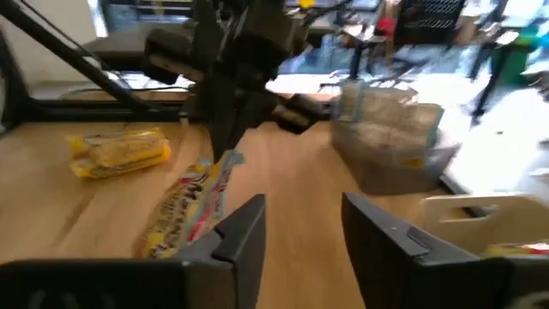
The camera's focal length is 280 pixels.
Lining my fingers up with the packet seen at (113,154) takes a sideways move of 25.5cm left.
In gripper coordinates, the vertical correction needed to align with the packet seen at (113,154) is 8.6cm down.
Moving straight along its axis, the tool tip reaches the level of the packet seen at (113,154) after 28.2cm.
